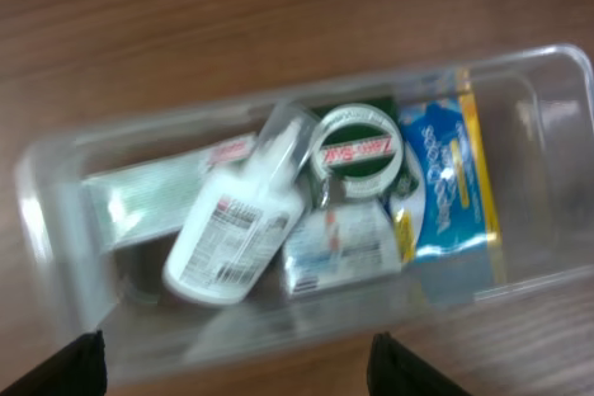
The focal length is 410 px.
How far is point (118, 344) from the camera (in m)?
0.31
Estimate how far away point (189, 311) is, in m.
0.31
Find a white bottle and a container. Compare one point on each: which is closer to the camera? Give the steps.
White bottle: at (248, 206), depth ≈ 26.4 cm
Container: at (169, 335), depth ≈ 31.0 cm
Compare the depths: 26.4 < 31.0
Closer to the camera: white bottle
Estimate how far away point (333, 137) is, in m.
0.25
